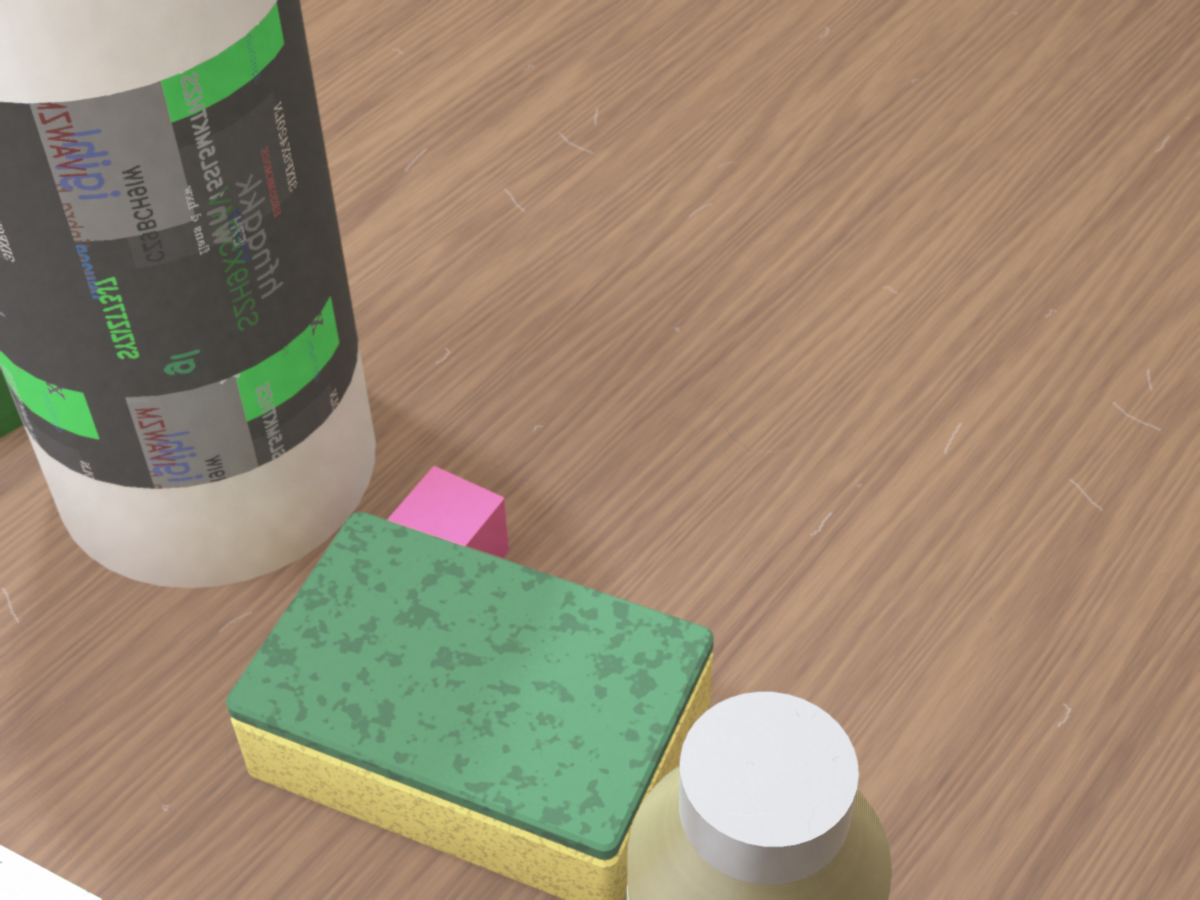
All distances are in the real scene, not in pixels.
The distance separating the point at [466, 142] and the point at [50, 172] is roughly 23.8 centimetres.
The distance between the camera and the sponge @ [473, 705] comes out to 38.3 centimetres.
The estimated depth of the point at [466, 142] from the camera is 56.7 centimetres.
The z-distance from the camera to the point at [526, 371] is 49.6 centimetres.
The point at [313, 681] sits 38.8 centimetres from the camera.
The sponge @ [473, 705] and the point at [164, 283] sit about 11.5 centimetres from each other.
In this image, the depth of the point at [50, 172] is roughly 34.3 centimetres.
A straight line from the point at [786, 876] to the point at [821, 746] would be 2.2 centimetres long.
